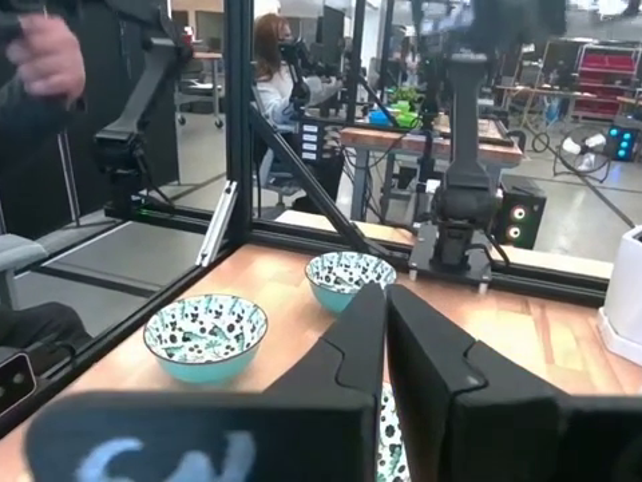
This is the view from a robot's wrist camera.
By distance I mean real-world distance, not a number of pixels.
(1) Between pixel [56, 374] and pixel [70, 454], what's the distance?
Solution: 495 millimeters
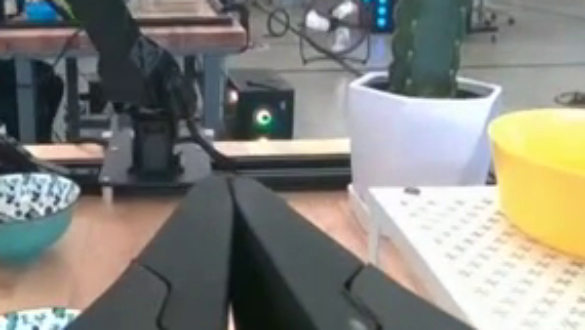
(2) Between pixel [310, 294] and pixel [115, 140], what's the distance?
Solution: 818 millimeters
